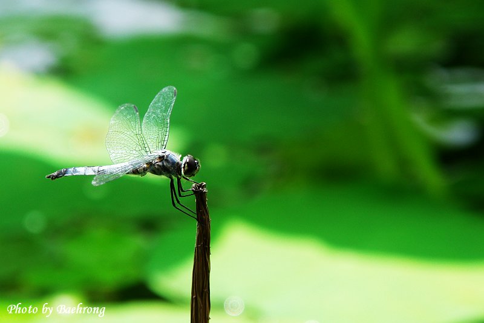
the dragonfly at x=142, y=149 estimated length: 42 mm
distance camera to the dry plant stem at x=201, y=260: 219 mm
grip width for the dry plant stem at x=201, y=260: 4 mm
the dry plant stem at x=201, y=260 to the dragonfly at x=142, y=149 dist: 46 mm
